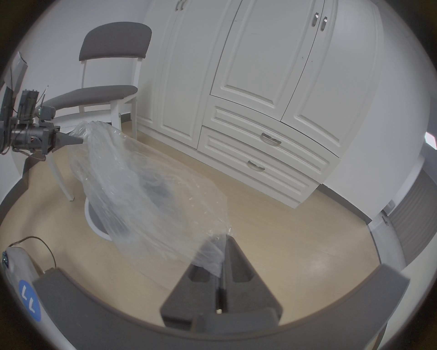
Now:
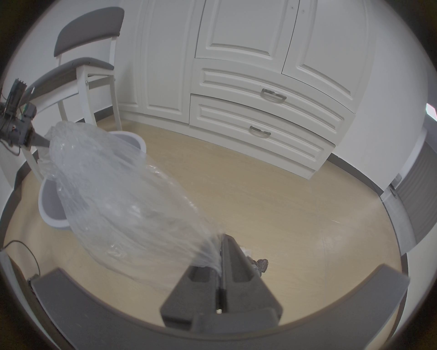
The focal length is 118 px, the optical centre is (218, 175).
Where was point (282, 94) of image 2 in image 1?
[277, 139]
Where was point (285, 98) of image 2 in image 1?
[280, 142]
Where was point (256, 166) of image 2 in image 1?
[249, 194]
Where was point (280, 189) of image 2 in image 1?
[267, 216]
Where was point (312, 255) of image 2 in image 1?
[285, 273]
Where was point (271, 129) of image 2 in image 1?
[265, 165]
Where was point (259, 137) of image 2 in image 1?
[255, 170]
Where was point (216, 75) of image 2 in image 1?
[225, 114]
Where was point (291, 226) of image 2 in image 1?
[270, 248]
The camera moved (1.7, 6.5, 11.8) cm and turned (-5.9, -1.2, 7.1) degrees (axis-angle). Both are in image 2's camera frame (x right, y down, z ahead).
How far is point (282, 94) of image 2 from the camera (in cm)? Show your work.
Same point in image 1: (277, 139)
Lens distortion: too large to triangulate
Estimated depth ≈ 39.9 cm
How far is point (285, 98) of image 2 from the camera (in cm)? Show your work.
Same point in image 1: (280, 142)
Lens distortion: too large to triangulate
Estimated depth ≈ 40.0 cm
